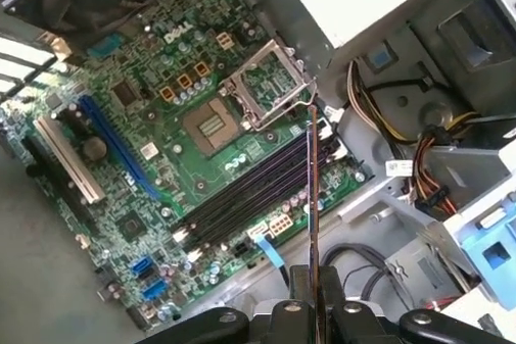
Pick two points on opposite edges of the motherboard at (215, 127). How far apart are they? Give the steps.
Real size ≈ 24.8 cm
Edge pixels: (67, 223), (303, 71)
Size in pixels = √((303 − 67)² + (223 − 71)²) = 281 px
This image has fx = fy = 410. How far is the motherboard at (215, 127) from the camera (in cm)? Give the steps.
Distance from the camera = focal length × real size ÷ size in pixels = 410 × 24.8 ÷ 281 = 36.2 cm
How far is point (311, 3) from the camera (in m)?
0.208
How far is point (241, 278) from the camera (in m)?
0.369
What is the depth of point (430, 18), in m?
0.323
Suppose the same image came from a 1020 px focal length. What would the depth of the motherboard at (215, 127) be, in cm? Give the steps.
Distance from the camera = focal length × real size ÷ size in pixels = 1020 × 24.8 ÷ 281 = 90.0 cm
